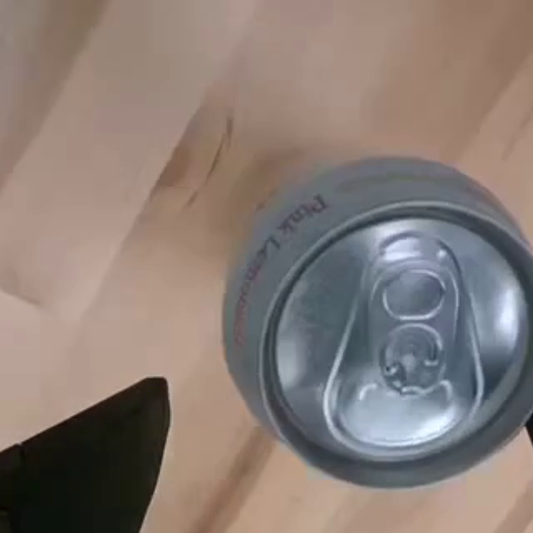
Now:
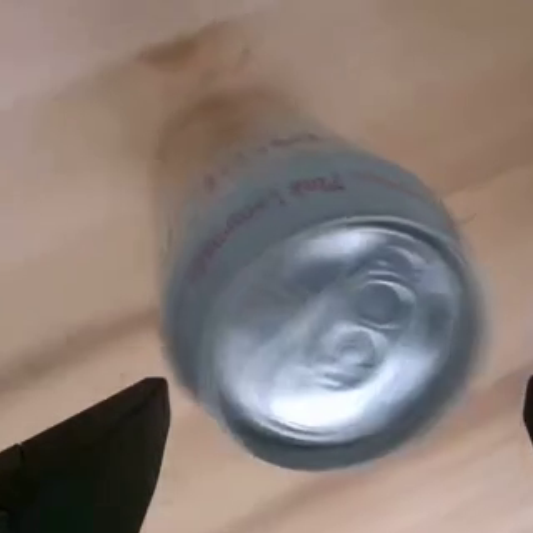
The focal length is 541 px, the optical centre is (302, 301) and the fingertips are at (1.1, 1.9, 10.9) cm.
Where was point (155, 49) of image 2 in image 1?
[165, 172]
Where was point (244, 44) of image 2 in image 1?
[225, 114]
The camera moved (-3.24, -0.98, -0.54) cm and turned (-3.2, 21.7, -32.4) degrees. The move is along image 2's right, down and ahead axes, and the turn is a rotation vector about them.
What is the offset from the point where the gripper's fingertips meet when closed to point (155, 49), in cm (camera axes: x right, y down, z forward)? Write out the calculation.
Match in image 1: (165, 172)
Lens distortion: small
Corrected for the turn = (165, 172) rotated by (3.2, -21.7, 32.4) degrees = (44, -8)
Parallax in x = 44 - 155 = -111 px
Pixels from centre = 44 - 302 = -258 px
Depth = (focal length * move right - pixels from centre * move ahead) / parallax = (541 * (-3.24) - (-258) * (-0.54)) / (-111) = (-1752.84 - 139.32) / (-111) = -1892.16 / (-111) = 17.0 cm
Right of the camera = (x - centre x) * depth / focal length = (155 - 302) * 17.0 / 541 = -4.6 cm
Down from the camera = (y - centre y) * depth / focal length = (49 - 301) * 17.0 / 541 = -7.9 cm
From the fingertips = (right, down, depth) - fingertips = (-4.6, -7.9, 17.0) - (1.1, 1.9, 10.9) = (-5.7, -9.8, 6.1) cm
Is that point where the fingertips would close? no
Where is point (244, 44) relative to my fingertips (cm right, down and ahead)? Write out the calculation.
Match in image 1: (225, 114)
Lens distortion: small
Corrected for the turn = (225, 114) rotated by (3.2, -21.7, 32.4) degrees = (144, -13)
Parallax in x = 144 - 244 = -100 px
Pixels from centre = 144 - 302 = -158 px
Depth = (focal length * move right - pixels from centre * move ahead) / parallax = (541 * (-3.24) - (-158) * (-0.54)) / (-100) = (-1752.84 - 85.32) / (-100) = -1838.16 / (-100) = 18.4 cm
Right of the camera = (x - centre x) * depth / focal length = (244 - 302) * 18.4 / 541 = -2.0 cm
Down from the camera = (y - centre y) * depth / focal length = (44 - 301) * 18.4 / 541 = -8.7 cm
From the fingertips = (right, down, depth) - fingertips = (-2.0, -8.7, 18.4) - (1.1, 1.9, 10.9) = (-3.1, -10.6, 7.5) cm
Is that point where the fingertips would close? no
